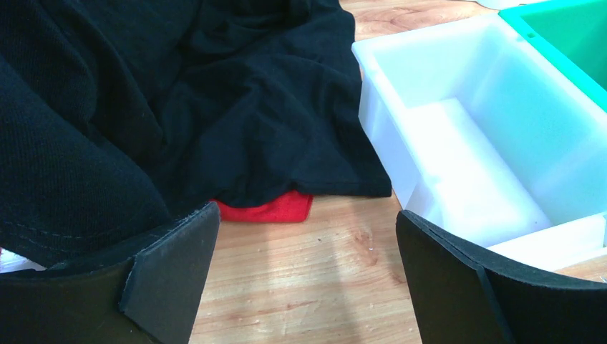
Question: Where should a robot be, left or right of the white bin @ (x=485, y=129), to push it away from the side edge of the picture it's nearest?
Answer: Right

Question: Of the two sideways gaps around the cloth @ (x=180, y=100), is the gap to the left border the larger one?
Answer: No

